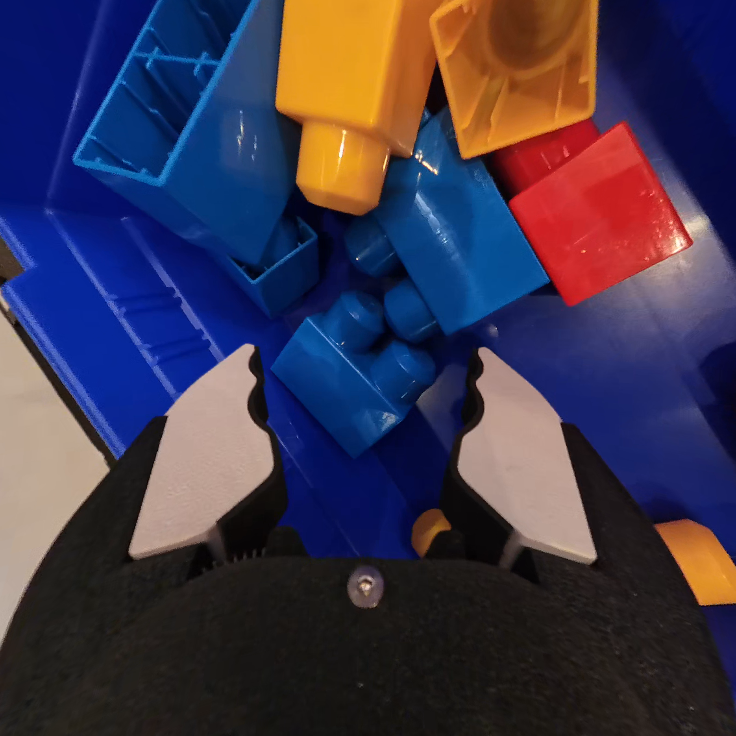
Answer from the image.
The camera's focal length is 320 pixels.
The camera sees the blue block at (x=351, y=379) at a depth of 14.2 cm.
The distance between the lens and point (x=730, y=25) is 7.8 cm.
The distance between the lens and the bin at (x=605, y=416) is 13.3 cm.
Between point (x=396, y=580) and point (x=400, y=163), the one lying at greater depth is point (x=400, y=163).
